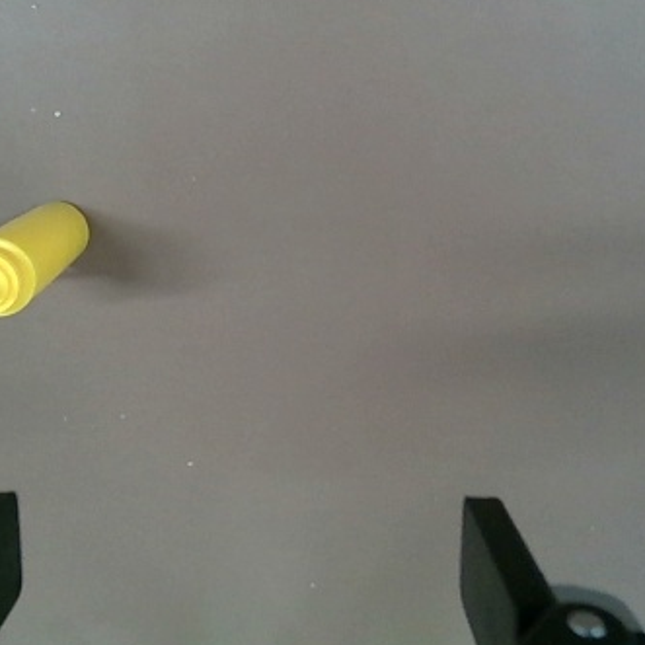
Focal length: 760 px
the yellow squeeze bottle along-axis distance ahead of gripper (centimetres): 27
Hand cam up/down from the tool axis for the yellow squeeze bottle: up
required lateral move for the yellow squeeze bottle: left
